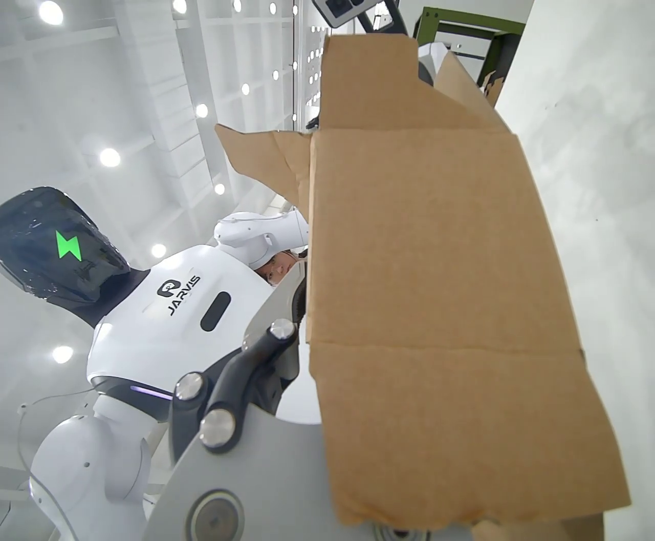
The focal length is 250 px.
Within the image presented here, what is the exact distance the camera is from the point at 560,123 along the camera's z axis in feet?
0.98

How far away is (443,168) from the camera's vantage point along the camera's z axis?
75 millimetres

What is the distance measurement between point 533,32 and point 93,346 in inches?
35.39

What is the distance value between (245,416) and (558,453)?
72mm

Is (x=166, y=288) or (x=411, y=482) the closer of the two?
(x=411, y=482)

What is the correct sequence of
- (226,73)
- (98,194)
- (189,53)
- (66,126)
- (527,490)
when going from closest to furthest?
(527,490) → (66,126) → (98,194) → (189,53) → (226,73)

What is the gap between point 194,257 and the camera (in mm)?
429

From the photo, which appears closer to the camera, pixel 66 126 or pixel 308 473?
pixel 308 473

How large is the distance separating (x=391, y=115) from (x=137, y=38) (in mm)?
5400

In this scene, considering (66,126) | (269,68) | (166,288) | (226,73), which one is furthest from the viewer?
(269,68)

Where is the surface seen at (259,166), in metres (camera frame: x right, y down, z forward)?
(-0.032, -0.047, 0.126)

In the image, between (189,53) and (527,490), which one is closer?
(527,490)

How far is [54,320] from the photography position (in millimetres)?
2831

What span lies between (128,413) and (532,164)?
70.5 cm

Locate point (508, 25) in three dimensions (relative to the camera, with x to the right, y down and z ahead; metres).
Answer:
(0.503, -0.612, 0.570)

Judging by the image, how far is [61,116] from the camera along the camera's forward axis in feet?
9.93

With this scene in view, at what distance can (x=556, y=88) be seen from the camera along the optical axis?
309 mm

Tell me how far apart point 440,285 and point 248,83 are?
273.76 inches

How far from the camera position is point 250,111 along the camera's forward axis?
19.091ft

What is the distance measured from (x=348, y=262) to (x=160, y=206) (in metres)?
5.56

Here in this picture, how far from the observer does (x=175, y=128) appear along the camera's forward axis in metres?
4.42

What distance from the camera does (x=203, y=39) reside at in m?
4.16

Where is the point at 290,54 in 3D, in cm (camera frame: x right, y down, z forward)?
(-77.1, -546.2, 632.1)
